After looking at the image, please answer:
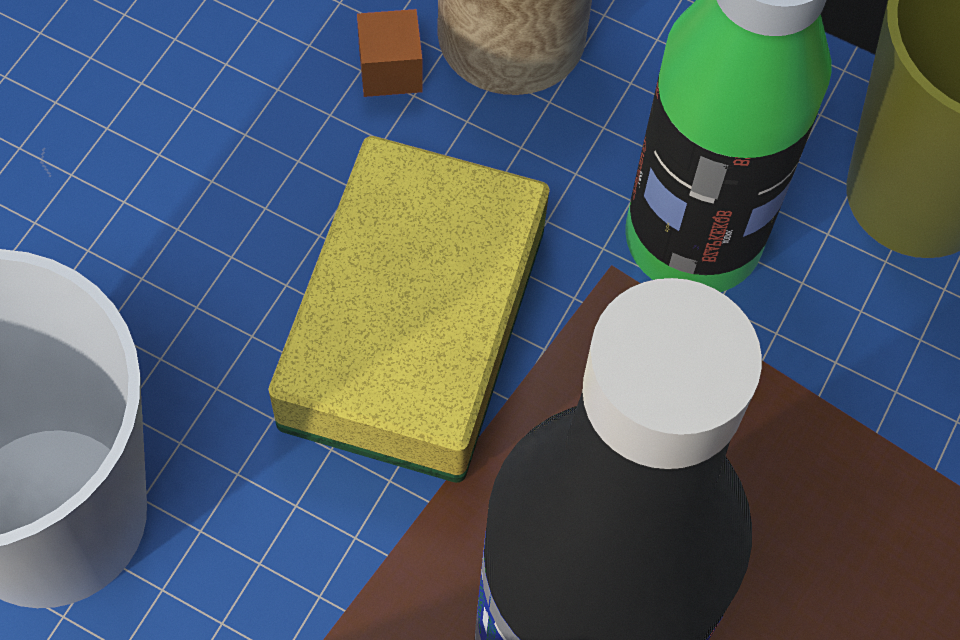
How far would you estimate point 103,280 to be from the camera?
551 mm

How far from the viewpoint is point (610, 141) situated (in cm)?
58.0

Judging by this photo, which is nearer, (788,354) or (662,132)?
(662,132)

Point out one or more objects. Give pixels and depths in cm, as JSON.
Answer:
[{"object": "bottle", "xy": [630, 482], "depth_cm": 31.0}, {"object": "sponge", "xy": [410, 309], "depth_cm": 51.5}]

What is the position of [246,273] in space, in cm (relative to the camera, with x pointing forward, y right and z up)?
(55.4, -7.8, 1.5)

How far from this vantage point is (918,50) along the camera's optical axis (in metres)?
0.540

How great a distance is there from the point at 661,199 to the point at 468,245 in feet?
0.204

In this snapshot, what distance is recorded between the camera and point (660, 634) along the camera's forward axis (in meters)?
0.358

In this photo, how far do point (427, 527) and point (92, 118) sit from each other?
18.9cm

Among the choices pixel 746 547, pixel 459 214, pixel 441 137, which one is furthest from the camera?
pixel 441 137

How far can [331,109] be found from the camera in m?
0.582

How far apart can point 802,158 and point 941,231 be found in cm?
6.0

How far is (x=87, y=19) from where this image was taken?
23.44 inches

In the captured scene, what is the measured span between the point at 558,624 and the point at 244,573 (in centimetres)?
17.4

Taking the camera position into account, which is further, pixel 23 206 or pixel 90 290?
pixel 23 206

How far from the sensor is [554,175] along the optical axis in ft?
1.882

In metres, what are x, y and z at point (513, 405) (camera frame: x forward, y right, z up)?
(0.536, 0.011, -0.028)

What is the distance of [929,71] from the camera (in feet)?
1.811
